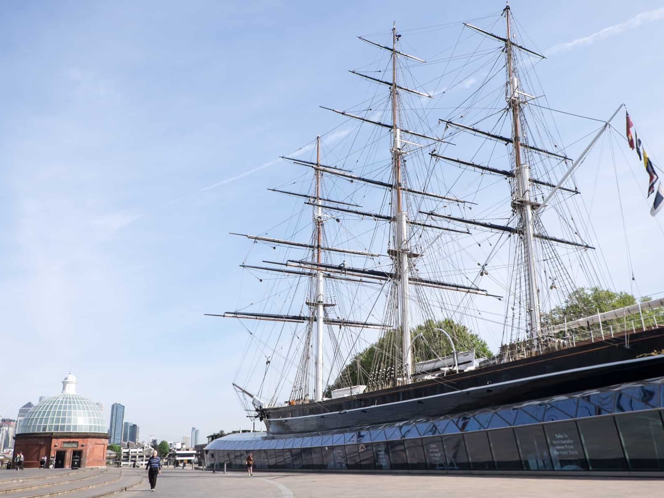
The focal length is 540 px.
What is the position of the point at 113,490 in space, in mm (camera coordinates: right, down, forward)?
(-6955, 7713, 17109)

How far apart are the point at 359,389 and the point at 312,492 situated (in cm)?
2509

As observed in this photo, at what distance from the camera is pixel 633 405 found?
16786 mm

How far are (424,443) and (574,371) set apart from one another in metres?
7.82

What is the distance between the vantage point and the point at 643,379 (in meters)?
19.4

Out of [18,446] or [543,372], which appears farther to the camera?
[18,446]

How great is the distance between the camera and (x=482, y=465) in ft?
71.7

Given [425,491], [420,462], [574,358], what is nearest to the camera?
[425,491]

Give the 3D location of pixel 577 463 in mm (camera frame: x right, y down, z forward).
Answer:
(8347, 7301, 18299)

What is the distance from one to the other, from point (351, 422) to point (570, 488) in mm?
23125

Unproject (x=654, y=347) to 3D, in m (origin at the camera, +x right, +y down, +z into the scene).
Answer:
(11.26, 3.43, 18.77)

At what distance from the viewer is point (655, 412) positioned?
1605cm

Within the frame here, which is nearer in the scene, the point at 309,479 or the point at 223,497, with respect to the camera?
the point at 223,497

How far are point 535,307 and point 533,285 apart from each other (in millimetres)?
1265

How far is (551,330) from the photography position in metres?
26.5

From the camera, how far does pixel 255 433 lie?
2377 inches

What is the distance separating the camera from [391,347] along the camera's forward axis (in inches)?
1539

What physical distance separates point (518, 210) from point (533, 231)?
1.89m

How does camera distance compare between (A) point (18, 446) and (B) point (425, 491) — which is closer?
(B) point (425, 491)

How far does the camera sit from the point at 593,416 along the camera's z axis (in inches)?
701

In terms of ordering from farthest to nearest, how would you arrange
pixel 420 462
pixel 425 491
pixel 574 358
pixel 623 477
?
1. pixel 420 462
2. pixel 574 358
3. pixel 623 477
4. pixel 425 491

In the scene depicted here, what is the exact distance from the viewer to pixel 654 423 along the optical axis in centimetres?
1607

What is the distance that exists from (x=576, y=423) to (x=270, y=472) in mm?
24248
